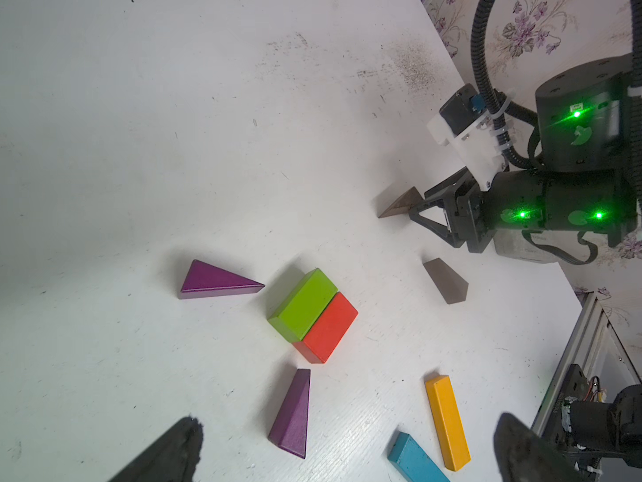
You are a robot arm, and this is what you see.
- the green block at 293,317 grip opening: 1.3 inches
- the green block at 293,317 span: 2.5 inches
- distance the green block at 293,317 to the red block at 325,334: 1.3 inches
- the green block at 293,317 range from camera: 10.3 inches
